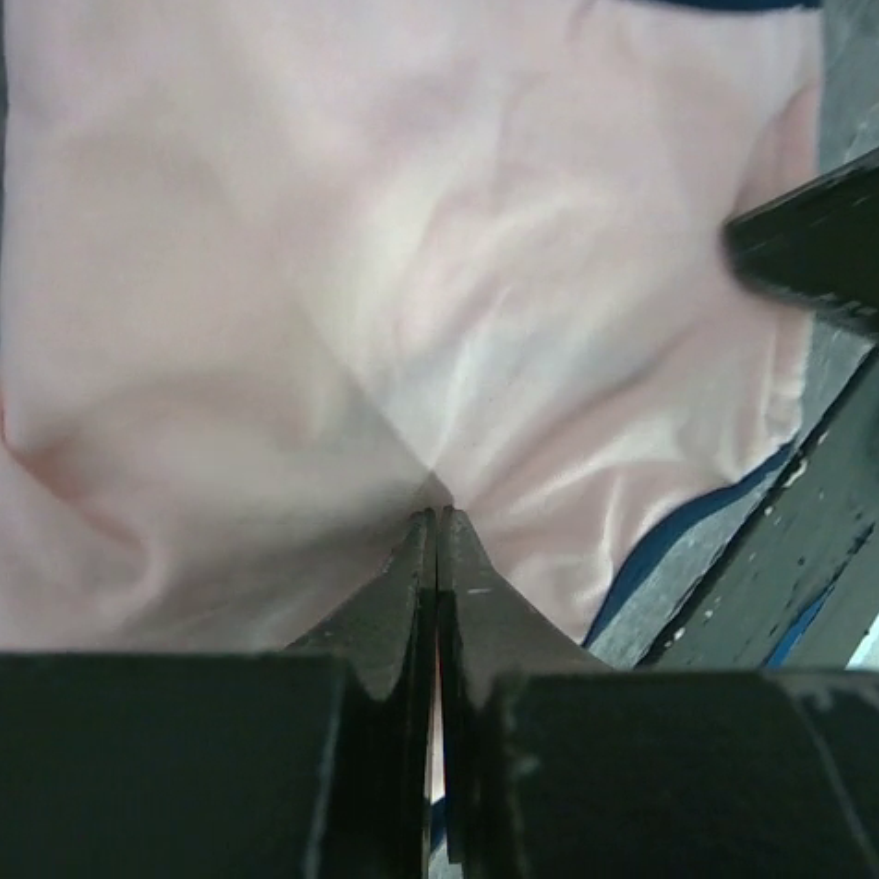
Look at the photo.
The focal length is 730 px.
In the photo, does the pink fabric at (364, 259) appear to the left of the hand?
=> Yes
